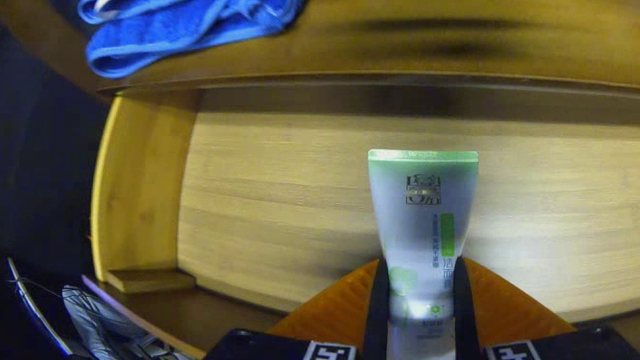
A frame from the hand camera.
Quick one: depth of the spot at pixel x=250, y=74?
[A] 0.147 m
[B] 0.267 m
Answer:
A
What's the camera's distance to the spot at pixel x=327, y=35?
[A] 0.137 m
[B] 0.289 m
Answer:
A
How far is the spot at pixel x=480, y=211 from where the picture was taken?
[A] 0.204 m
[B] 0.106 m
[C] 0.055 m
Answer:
A
